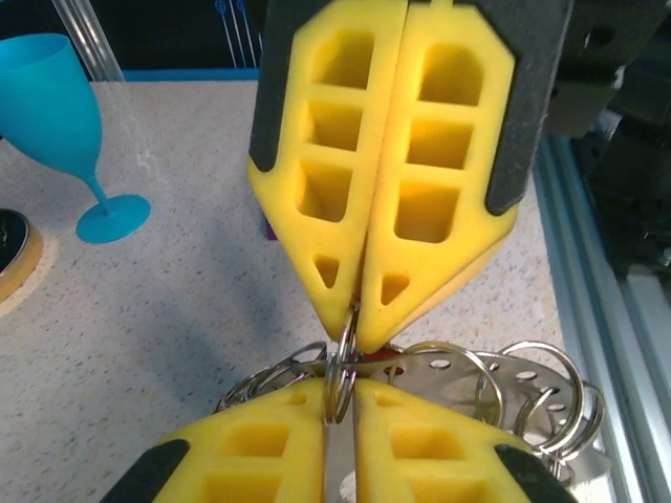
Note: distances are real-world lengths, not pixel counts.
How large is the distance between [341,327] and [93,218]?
0.428 meters

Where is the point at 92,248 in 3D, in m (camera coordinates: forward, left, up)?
(0.391, 0.234, 0.002)

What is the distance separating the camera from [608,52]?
0.316 ft

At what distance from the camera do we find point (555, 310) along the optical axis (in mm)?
293

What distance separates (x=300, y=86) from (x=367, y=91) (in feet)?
0.041

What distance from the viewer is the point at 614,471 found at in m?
0.223

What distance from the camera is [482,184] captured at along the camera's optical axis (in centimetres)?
6.9

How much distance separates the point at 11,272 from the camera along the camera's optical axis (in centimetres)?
35.6

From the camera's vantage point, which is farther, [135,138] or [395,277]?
[135,138]

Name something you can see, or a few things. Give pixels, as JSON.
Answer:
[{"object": "small split ring", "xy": [341, 369]}, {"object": "keyring", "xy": [503, 378]}]

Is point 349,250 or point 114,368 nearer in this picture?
point 349,250

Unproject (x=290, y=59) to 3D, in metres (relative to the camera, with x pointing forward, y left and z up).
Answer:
(0.074, 0.008, 0.035)

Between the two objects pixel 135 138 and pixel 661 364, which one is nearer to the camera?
pixel 661 364

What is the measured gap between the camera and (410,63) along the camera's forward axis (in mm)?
70

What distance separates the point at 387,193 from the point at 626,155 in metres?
0.352

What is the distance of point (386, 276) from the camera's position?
0.242ft

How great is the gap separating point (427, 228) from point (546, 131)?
6.6cm

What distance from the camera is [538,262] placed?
0.325 metres
